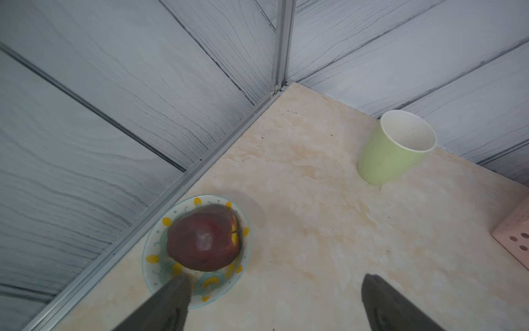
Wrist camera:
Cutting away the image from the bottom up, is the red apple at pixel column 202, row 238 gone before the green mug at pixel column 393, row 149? yes
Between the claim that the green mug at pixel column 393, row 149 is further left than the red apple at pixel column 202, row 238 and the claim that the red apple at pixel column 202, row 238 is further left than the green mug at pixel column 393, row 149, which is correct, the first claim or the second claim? the second claim
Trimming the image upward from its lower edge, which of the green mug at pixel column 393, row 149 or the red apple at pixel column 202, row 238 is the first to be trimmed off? the red apple
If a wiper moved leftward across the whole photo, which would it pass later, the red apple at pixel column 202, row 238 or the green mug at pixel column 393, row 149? the red apple
